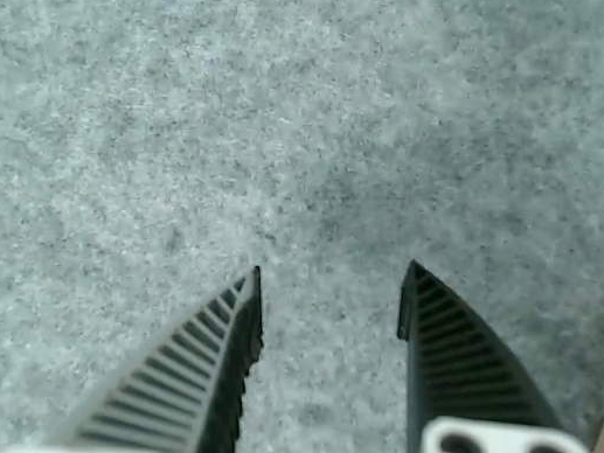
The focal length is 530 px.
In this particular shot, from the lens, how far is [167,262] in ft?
0.532

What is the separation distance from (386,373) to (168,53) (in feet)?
0.383

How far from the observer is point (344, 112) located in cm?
15.7

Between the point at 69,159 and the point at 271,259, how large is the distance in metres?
0.068

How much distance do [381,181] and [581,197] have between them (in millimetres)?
60

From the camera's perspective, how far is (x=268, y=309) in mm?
161

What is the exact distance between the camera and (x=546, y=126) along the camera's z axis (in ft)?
0.508

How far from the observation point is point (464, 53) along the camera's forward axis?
15.5 centimetres

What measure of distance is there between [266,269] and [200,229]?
0.024 metres

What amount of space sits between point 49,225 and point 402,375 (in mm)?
116

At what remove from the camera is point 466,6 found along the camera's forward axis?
0.154 meters

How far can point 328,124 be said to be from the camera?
0.157 m

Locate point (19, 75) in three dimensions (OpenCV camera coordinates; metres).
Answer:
(-0.085, -0.046, 0.162)

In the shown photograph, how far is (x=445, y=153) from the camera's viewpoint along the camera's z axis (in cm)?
15.6

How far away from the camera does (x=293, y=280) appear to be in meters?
0.160

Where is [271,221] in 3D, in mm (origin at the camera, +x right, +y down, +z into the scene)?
(-9, -2, 160)

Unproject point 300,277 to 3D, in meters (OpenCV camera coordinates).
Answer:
(0.000, 0.015, 0.160)
